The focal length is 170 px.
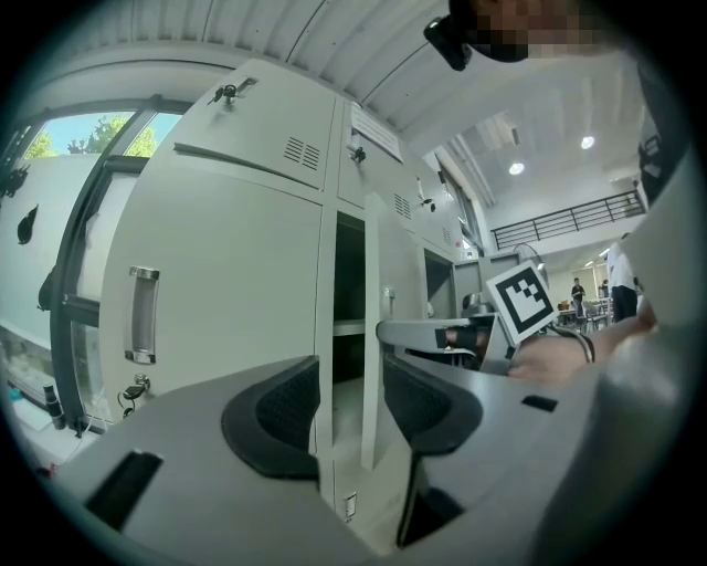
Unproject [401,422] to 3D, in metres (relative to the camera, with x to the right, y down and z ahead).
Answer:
(0.029, 0.083, 0.075)

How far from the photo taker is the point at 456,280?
0.596 metres

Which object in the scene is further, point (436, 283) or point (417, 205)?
point (436, 283)

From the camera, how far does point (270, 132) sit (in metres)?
0.227

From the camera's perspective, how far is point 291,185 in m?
0.245

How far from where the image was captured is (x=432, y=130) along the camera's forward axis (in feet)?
3.532

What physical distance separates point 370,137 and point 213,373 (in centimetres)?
62.9

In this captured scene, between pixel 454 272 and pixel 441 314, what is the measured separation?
0.193m

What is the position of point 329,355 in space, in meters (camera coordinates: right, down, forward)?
(-0.033, 0.118, 0.238)

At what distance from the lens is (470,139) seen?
120.40 inches

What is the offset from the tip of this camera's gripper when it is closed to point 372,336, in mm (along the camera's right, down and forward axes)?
(18, 17, 82)

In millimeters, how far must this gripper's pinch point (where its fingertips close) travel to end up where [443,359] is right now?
133

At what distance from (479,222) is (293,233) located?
6.582 meters

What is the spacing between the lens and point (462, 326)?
14.2 centimetres

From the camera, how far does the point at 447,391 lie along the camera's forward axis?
5.0 cm

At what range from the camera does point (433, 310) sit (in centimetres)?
69.5

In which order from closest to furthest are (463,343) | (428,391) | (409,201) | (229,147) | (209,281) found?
1. (428,391)
2. (463,343)
3. (209,281)
4. (229,147)
5. (409,201)

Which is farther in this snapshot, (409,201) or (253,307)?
(409,201)

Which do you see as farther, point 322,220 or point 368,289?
point 322,220

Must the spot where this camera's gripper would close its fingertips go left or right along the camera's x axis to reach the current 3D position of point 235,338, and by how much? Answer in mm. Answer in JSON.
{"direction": "left", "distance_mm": 146}

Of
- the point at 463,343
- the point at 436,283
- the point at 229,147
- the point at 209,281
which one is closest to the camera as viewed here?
the point at 463,343

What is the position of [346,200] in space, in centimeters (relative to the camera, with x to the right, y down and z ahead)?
(-1.0, -15.3, 31.1)

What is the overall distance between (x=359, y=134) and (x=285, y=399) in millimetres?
564

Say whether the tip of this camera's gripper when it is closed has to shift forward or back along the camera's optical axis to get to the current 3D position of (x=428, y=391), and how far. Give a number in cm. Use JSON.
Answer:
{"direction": "back", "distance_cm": 5.1}

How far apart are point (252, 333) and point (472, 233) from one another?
515.1 centimetres

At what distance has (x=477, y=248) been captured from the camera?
409.2 cm
